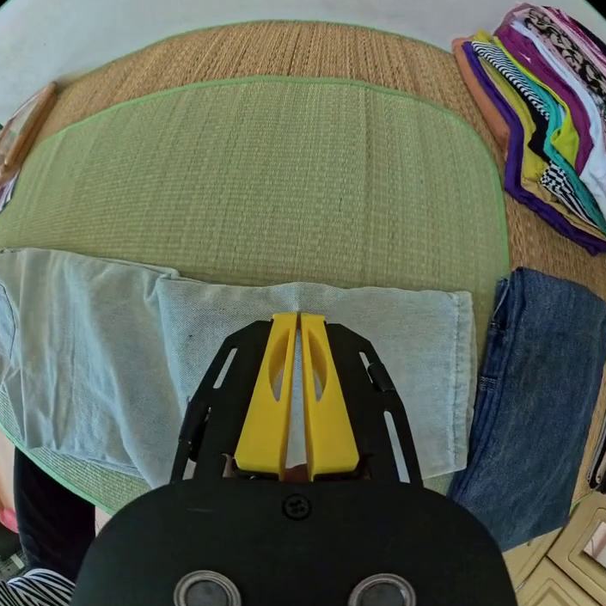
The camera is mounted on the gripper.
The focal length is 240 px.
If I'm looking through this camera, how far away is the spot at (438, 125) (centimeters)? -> The camera is 25.7 centimeters from the spot at (438, 125).
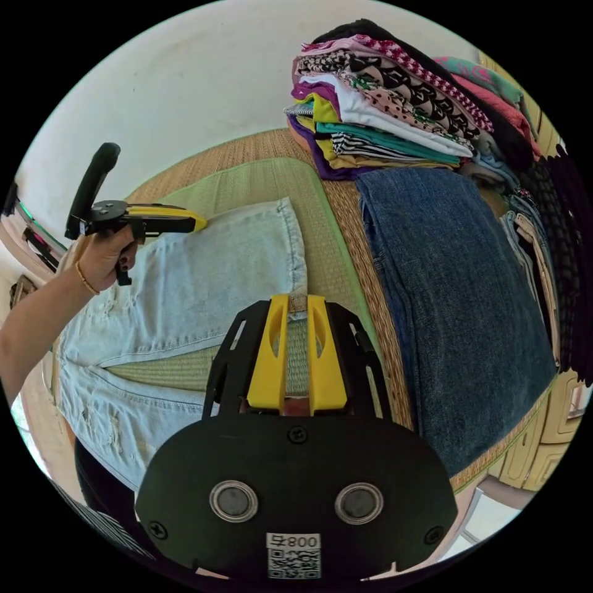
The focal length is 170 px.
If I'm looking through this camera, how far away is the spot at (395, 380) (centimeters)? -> The camera is 15.7 centimeters from the spot at (395, 380).
